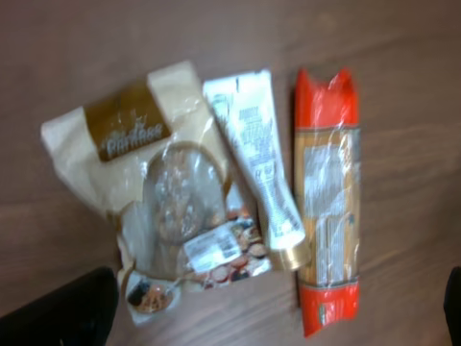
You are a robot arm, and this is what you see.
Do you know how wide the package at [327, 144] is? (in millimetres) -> 74 millimetres
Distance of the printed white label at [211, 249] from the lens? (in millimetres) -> 328 millimetres
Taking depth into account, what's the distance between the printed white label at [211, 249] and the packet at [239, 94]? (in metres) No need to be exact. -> 0.17 metres
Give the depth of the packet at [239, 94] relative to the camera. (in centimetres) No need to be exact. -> 33 centimetres
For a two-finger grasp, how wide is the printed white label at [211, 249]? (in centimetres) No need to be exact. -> 4 centimetres
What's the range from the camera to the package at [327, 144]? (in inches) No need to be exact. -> 13 inches
